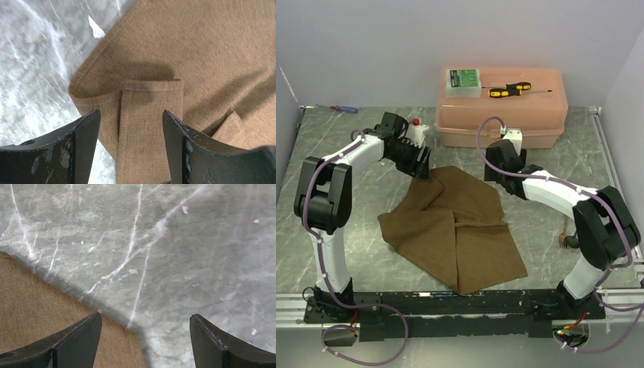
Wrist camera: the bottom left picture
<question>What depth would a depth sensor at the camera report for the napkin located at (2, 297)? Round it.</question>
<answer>9 inches</answer>
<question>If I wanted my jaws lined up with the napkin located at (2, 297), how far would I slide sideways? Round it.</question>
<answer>left by 6 inches</answer>
